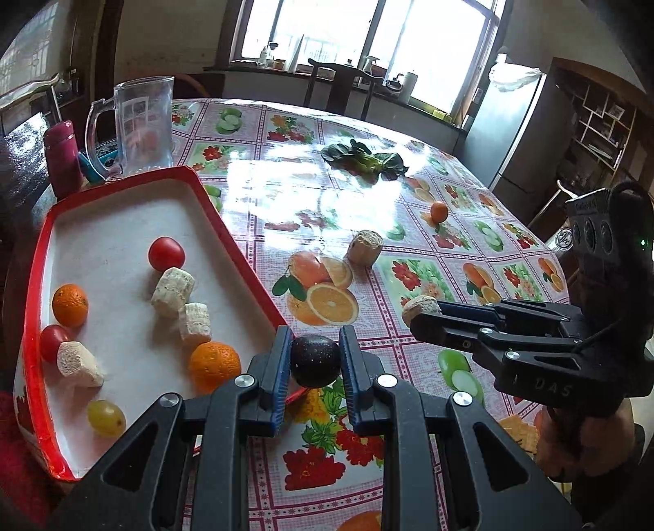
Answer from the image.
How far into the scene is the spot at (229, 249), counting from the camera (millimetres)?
about 215 mm

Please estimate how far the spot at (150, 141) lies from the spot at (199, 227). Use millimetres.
about 146 mm

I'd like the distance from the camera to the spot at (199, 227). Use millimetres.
about 245 mm

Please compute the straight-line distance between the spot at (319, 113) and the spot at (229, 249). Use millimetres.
about 461 mm

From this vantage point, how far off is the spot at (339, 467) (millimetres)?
about 129 mm

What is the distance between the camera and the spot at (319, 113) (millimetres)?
about 509 mm

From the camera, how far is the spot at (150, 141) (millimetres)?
about 240 mm

